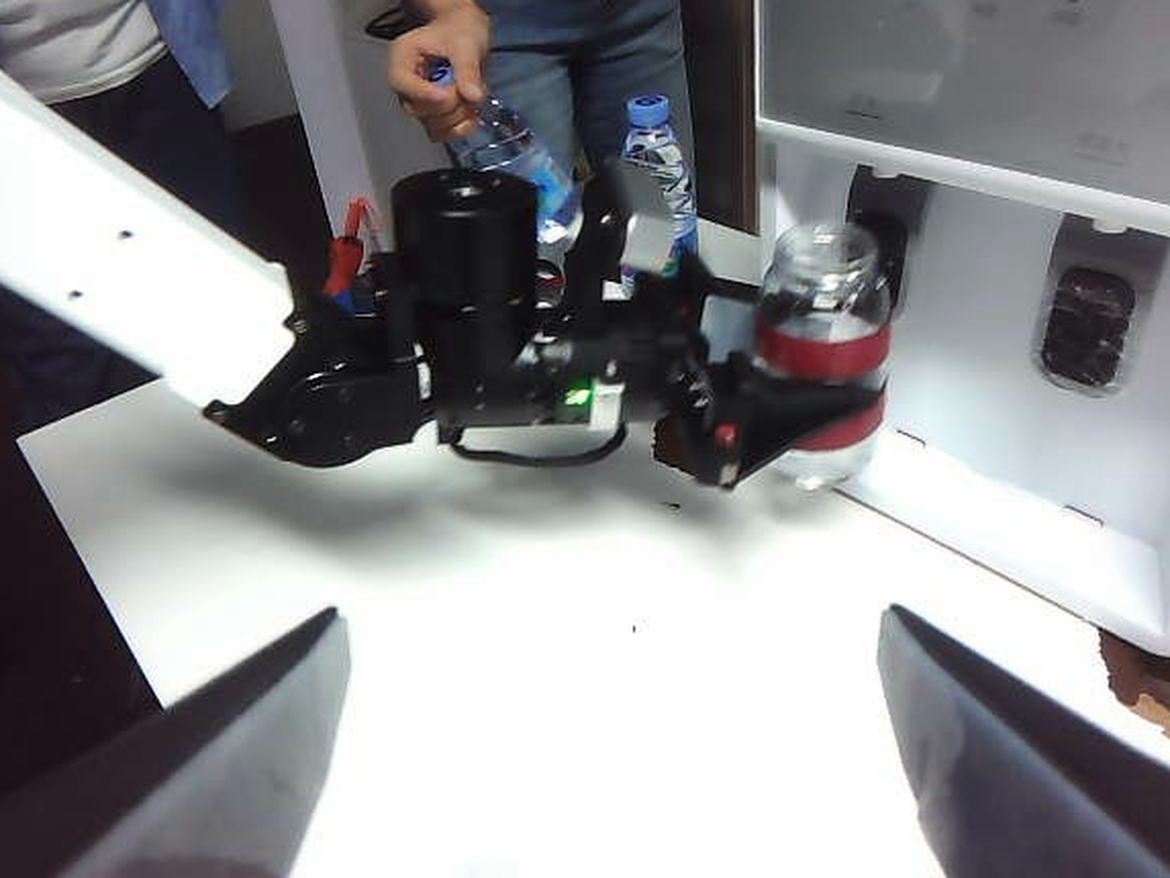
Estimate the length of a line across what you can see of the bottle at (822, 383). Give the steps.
Real size ≈ 12.9 cm
Edges: (822, 225), (822, 486)
Size in pixels = 486 - 225 = 261 px
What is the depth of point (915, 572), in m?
0.500
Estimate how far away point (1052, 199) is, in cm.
36.7
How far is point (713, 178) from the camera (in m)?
2.372
